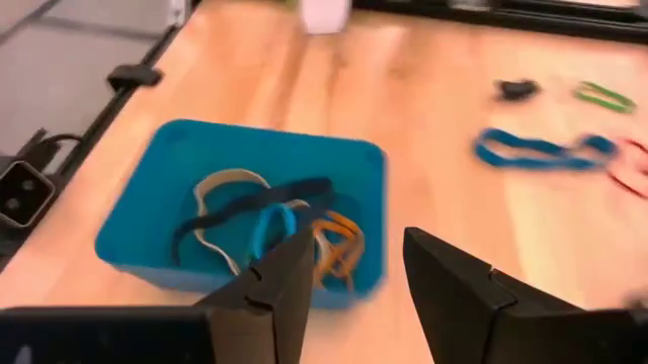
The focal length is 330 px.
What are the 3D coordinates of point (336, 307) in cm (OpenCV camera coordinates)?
(0.8, 9.3, 24.7)

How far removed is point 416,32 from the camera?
19.02 inches

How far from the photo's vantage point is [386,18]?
1.650 feet

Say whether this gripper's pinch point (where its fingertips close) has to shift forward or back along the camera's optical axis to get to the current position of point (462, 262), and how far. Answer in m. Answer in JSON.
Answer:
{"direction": "back", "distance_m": 0.031}

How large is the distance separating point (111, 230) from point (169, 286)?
6.0cm

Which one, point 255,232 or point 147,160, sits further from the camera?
point 255,232

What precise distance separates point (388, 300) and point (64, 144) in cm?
33.2

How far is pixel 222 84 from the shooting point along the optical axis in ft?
1.295

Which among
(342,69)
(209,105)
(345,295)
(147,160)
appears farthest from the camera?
(342,69)

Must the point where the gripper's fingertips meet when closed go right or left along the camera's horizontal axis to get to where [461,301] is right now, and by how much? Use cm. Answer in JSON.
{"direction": "right", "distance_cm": 1.8}

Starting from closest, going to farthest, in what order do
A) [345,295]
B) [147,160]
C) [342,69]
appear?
[345,295]
[147,160]
[342,69]

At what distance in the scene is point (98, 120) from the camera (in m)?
0.349

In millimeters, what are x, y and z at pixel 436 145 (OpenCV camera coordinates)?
(121, -42, 357)

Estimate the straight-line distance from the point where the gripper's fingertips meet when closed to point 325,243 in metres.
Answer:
0.163

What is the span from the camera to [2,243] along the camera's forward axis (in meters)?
0.265

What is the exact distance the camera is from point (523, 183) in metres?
0.332

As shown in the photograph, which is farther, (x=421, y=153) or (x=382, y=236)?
(x=421, y=153)

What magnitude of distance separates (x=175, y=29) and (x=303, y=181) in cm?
32.3

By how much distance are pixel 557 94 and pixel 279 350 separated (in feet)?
1.614

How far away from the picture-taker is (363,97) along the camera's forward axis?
1.294 ft

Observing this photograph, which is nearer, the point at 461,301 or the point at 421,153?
the point at 461,301

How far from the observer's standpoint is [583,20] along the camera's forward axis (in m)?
0.506

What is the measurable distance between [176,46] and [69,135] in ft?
0.609

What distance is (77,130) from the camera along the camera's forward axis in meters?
0.340

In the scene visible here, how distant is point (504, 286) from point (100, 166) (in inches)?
14.12

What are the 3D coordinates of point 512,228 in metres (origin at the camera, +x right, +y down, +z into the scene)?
(0.173, 0.041, 0.302)

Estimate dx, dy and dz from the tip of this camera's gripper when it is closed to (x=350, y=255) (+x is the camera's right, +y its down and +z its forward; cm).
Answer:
(1.0, 4.0, 16.2)
